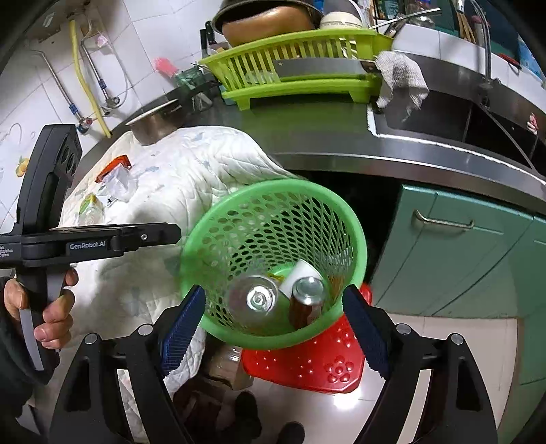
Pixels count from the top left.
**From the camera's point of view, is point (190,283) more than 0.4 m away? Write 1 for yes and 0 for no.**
0

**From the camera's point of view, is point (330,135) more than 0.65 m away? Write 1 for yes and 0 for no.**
0

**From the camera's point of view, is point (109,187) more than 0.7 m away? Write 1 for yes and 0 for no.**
0

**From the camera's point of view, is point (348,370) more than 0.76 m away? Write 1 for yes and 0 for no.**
0

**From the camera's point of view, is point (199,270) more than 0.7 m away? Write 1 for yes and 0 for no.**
0

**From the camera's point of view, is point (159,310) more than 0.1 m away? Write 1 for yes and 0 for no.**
1

